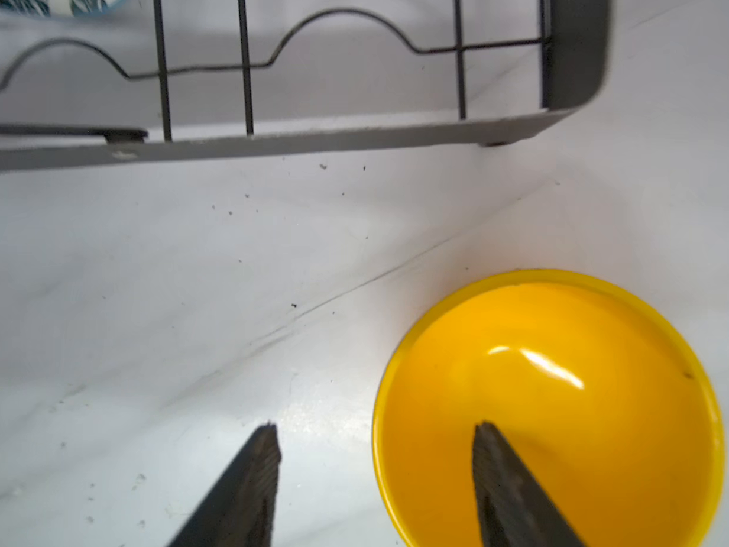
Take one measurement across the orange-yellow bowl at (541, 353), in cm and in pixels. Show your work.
Actual size: about 11.4 cm
Opposite edges: (372, 432), (722, 432)
Size in the image = 722 - 372 = 350 px
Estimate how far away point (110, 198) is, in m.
0.203
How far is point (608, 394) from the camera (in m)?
0.162
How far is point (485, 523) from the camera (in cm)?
9.2
